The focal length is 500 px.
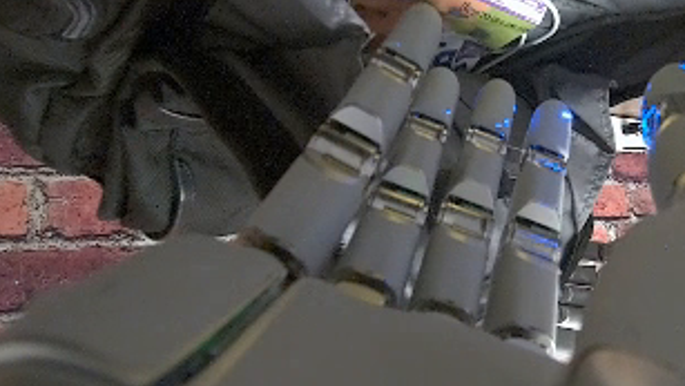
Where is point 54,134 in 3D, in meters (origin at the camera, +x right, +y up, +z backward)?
(-0.144, 0.028, -0.318)

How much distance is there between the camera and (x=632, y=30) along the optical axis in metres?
0.29

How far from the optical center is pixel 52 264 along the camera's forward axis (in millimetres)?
650

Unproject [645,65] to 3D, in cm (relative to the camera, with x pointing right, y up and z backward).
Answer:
(20.9, 8.4, -30.5)

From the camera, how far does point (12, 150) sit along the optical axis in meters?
0.66

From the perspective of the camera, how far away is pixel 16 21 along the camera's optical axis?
251 mm

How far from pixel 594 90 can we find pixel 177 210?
11.27 inches

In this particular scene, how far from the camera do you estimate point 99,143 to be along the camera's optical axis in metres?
0.32

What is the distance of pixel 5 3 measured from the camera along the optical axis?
0.24 meters

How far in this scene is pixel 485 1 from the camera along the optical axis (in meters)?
0.30

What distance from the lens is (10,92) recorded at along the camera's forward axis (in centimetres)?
30.5

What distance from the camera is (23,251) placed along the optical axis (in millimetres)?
648

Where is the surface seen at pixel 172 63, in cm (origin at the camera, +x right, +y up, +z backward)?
(-6.8, 5.2, -24.5)
